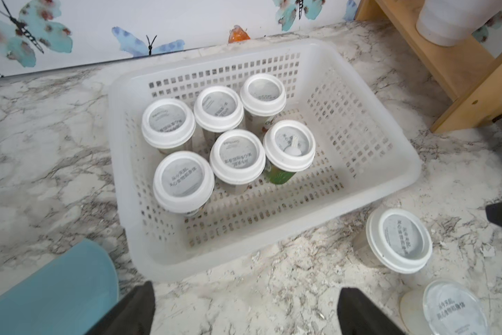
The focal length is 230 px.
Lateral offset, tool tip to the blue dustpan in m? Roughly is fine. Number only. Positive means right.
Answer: -0.24
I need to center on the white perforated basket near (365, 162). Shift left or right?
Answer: right
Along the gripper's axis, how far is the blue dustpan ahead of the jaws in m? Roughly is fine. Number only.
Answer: 0.10
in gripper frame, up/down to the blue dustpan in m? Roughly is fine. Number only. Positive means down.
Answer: 0.18
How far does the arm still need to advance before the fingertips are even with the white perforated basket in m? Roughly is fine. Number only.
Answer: 0.24
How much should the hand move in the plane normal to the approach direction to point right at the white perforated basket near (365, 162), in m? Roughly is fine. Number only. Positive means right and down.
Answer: 0.17, 0.06
